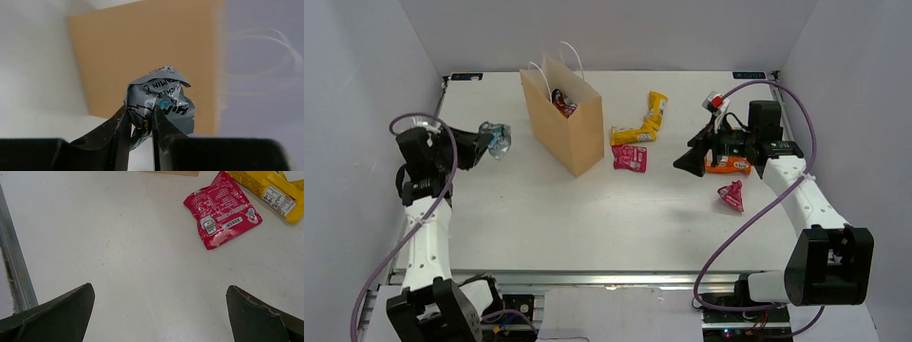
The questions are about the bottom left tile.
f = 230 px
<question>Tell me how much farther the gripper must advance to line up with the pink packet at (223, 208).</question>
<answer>Roughly 196 mm.</answer>
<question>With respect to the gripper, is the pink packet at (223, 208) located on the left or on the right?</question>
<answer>The pink packet at (223, 208)? right.</answer>
